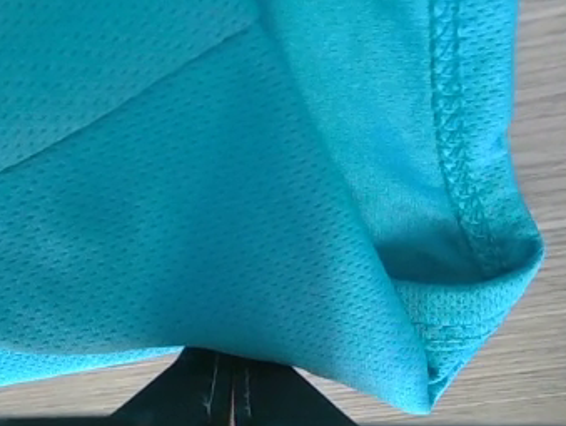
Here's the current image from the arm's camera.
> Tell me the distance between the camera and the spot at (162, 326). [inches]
about 4.2 inches
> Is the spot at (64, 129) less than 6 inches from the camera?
yes
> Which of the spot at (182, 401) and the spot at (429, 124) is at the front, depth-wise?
the spot at (182, 401)
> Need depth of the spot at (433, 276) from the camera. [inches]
about 5.0 inches
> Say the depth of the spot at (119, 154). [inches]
about 3.9 inches
